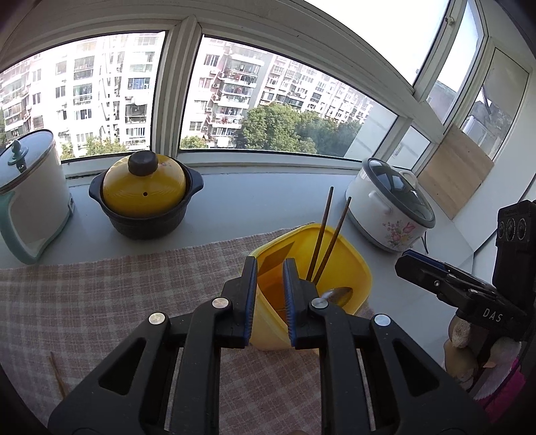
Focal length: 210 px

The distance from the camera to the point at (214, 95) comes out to 40cm.
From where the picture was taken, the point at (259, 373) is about 22cm away.
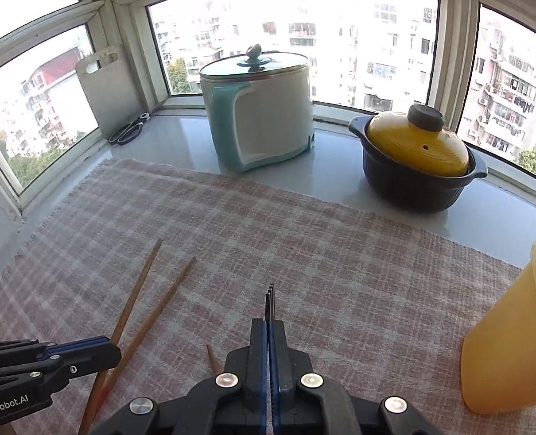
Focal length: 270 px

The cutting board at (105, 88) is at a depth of 53cm.
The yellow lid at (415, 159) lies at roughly 28cm from the camera.
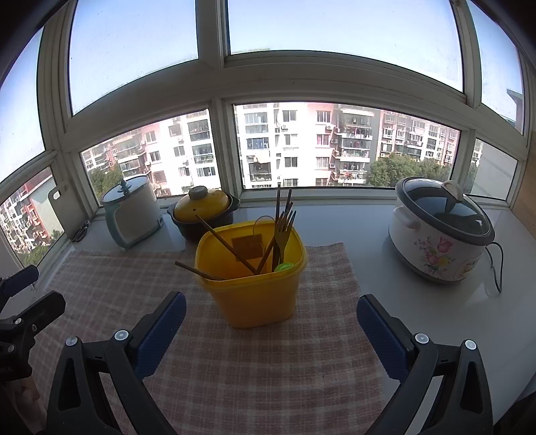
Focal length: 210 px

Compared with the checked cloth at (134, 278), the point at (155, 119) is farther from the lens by 7cm.
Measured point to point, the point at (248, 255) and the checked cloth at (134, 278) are 31cm apart.
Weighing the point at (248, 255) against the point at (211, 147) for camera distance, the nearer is the point at (248, 255).
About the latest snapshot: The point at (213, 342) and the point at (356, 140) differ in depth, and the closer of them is the point at (213, 342).
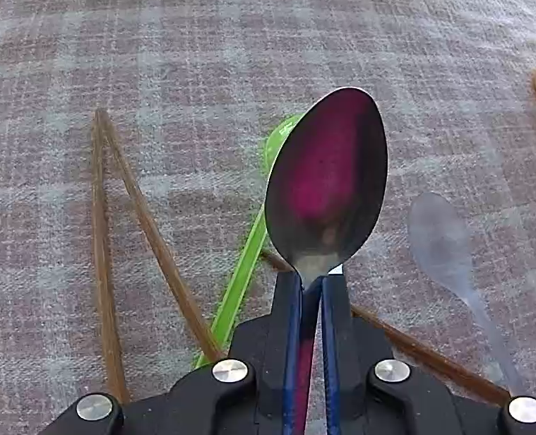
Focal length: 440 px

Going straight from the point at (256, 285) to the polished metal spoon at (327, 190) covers 8cm.
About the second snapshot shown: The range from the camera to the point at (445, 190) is 28cm.
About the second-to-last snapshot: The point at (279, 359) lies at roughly 27cm from the camera.
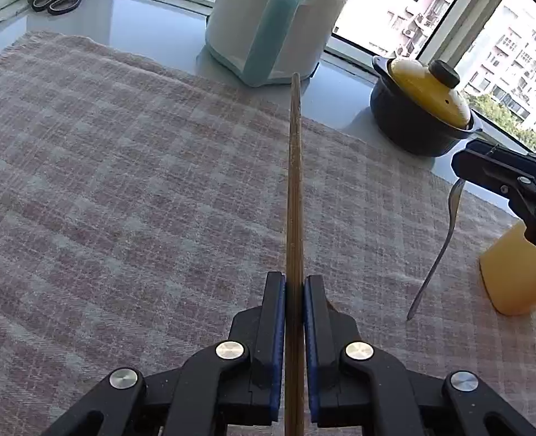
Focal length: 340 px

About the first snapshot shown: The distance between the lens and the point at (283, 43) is 32cm.
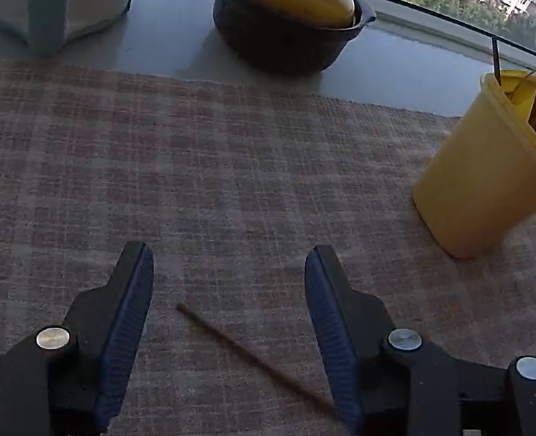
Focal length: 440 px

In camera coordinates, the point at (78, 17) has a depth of 34cm.
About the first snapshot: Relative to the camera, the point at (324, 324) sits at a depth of 7cm.
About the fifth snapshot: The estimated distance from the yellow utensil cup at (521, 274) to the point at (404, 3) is 48cm.
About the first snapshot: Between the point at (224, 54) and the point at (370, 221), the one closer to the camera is the point at (224, 54).
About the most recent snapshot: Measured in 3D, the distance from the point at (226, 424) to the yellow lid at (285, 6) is 35cm.
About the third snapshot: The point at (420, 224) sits 31cm from the camera.
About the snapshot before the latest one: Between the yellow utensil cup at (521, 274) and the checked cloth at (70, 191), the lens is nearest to the checked cloth.
